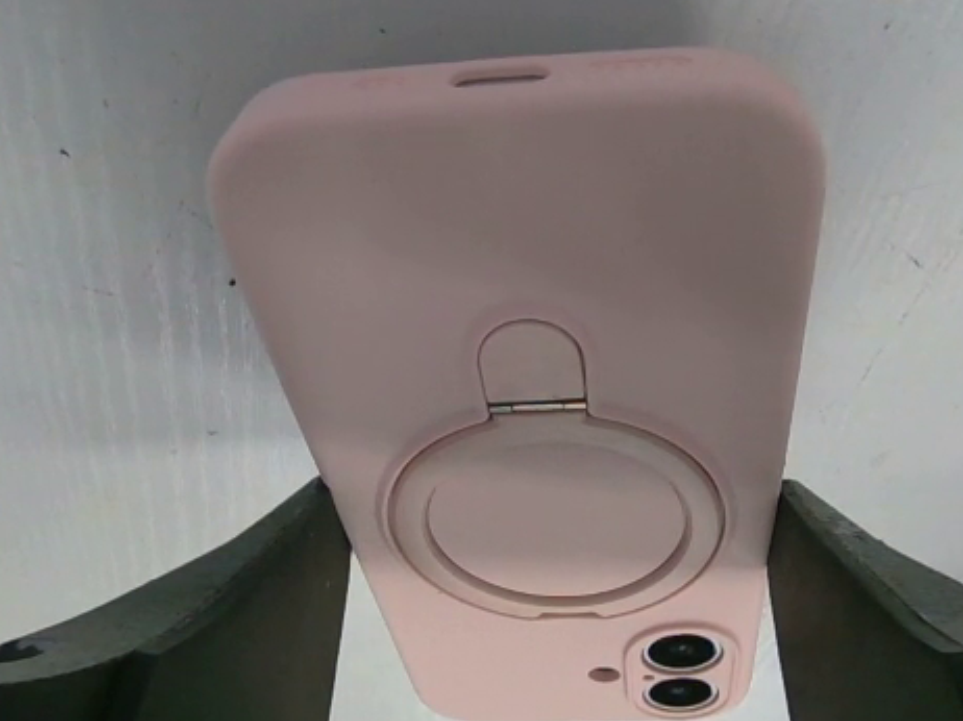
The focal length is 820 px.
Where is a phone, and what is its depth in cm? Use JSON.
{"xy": [524, 271], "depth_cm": 9.6}
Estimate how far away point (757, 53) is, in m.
0.11
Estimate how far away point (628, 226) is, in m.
0.09
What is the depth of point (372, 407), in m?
0.11
